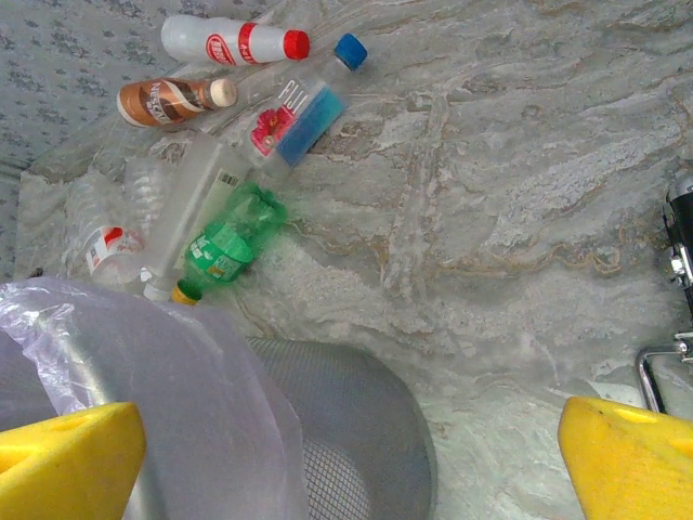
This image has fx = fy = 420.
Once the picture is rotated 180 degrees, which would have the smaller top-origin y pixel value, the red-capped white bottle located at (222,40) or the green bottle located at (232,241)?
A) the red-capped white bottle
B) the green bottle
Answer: B
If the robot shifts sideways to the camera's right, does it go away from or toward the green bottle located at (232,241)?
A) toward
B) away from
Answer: B
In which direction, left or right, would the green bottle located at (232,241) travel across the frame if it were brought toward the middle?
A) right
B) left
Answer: A
